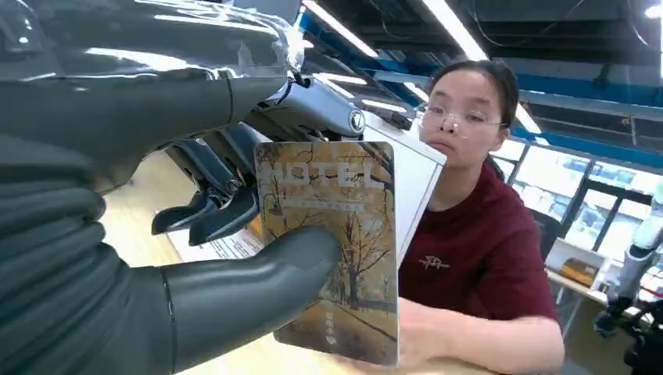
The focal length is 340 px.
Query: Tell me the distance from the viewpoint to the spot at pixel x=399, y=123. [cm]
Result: 43.7 centimetres
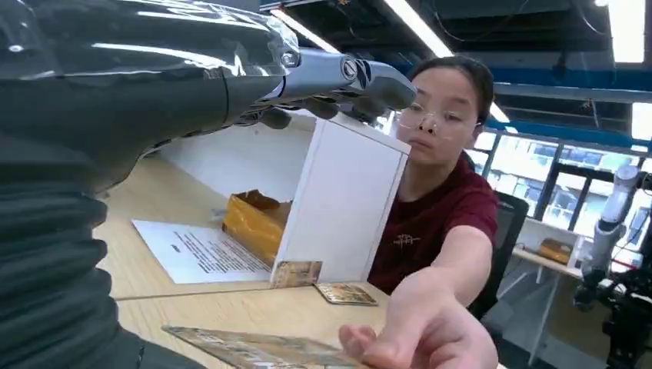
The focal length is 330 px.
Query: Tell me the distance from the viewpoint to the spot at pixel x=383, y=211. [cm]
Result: 52.8 centimetres
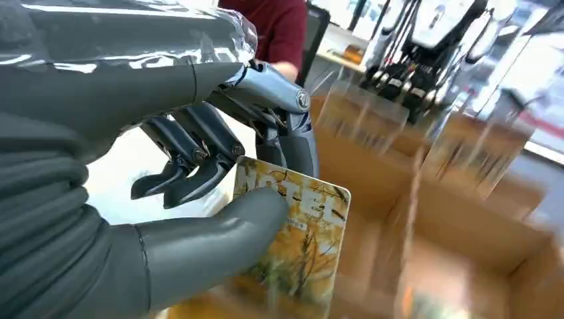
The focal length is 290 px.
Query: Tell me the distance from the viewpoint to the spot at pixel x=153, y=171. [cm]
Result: 27.7 centimetres
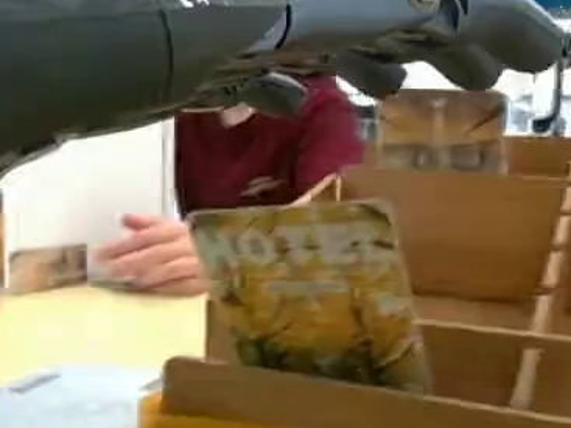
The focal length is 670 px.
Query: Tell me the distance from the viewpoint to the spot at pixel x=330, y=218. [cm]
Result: 16.6 centimetres
